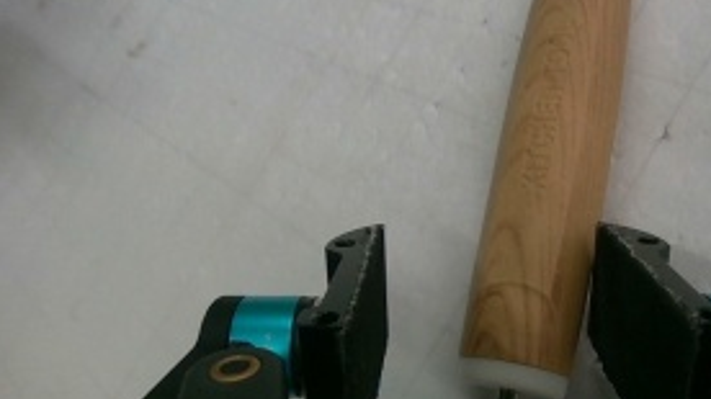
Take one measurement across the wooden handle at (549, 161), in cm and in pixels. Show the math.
True span ≈ 2.2 cm
Edges: (499, 152), (606, 173)
Span in the image = √((606 − 499)² + (173 − 152)²) = 109 px
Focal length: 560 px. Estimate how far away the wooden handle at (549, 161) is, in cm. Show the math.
Depth = focal length × true span ÷ span in the image = 560 × 2.2 ÷ 109 = 11.3 cm
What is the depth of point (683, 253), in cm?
10.7
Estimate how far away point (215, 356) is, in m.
0.070
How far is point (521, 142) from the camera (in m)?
0.116
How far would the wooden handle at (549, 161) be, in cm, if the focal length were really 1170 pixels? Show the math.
Depth = focal length × true span ÷ span in the image = 1170 × 2.2 ÷ 109 = 23.6 cm
